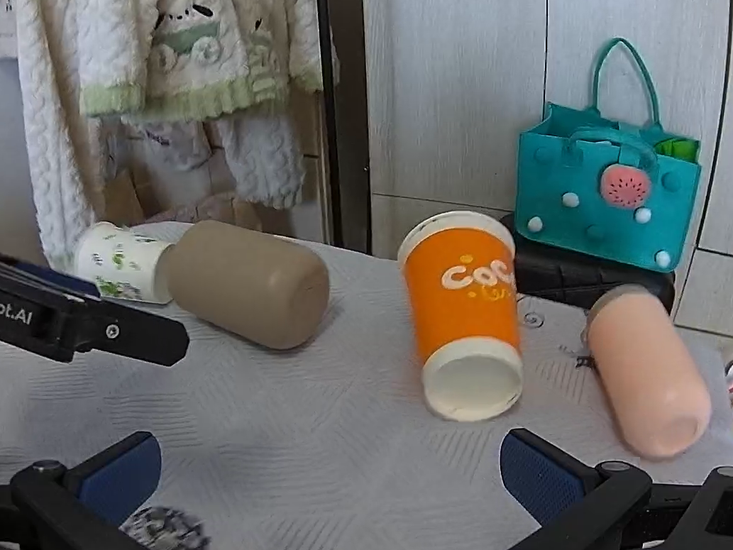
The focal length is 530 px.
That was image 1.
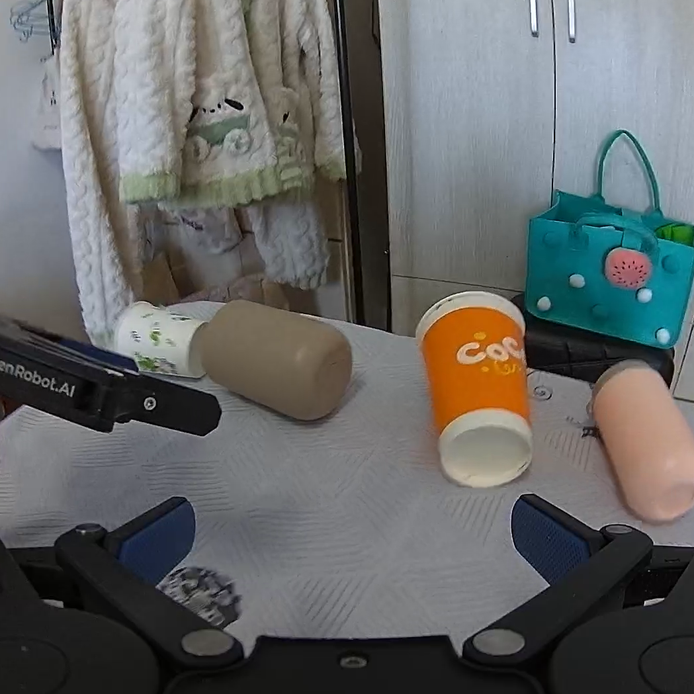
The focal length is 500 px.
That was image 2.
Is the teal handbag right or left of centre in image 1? Right
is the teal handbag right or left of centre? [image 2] Right
